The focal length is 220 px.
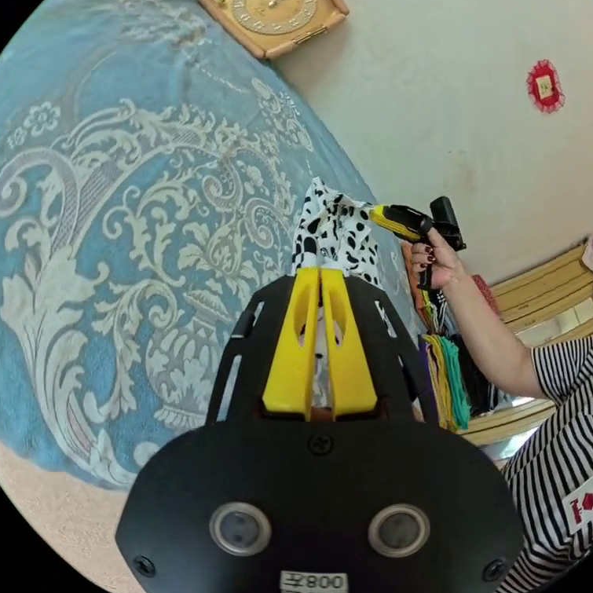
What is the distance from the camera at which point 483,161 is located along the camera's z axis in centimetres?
74.4

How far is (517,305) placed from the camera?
131.7 cm

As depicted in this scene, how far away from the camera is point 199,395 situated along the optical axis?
0.514ft

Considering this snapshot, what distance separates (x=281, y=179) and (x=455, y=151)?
1.02 metres

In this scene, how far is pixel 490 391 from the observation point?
0.84m

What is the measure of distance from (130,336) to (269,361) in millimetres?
120

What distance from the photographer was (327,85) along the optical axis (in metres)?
0.61

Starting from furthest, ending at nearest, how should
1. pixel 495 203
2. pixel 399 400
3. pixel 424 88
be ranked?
pixel 495 203 → pixel 424 88 → pixel 399 400

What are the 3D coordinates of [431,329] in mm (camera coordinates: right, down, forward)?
(740, 197, 1068)

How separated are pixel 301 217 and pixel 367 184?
0.83 meters

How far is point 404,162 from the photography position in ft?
2.82

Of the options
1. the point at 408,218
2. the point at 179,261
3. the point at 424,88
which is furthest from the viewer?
the point at 424,88

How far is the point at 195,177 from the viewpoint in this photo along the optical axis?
213 millimetres

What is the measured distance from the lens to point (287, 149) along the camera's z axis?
0.42m

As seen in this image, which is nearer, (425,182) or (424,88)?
(424,88)

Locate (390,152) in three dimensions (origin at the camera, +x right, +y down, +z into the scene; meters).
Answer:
(0.435, -0.676, 0.834)

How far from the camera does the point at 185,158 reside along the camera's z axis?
8.09 inches

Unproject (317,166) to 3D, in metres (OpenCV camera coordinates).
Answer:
(0.052, -0.355, 0.534)

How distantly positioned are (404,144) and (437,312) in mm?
847

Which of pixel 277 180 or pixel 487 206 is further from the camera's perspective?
pixel 487 206

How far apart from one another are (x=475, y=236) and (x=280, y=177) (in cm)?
152.2

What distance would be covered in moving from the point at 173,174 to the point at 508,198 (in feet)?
5.53
